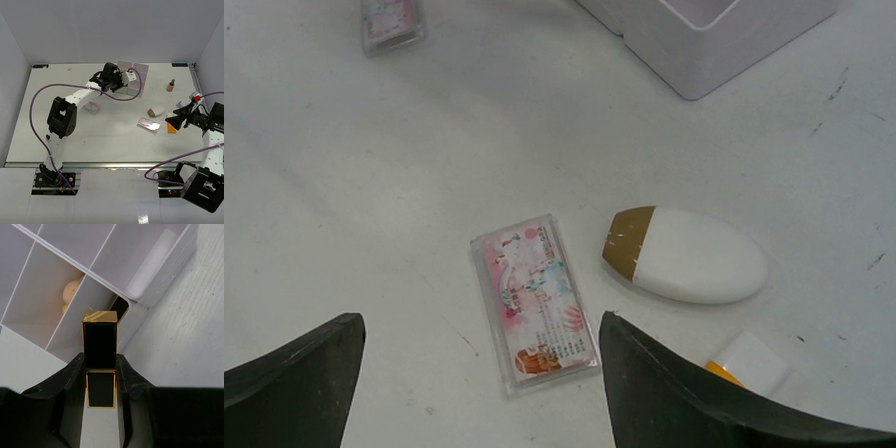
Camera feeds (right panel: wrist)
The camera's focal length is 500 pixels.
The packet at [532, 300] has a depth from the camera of 329 mm.
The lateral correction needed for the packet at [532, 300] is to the right.
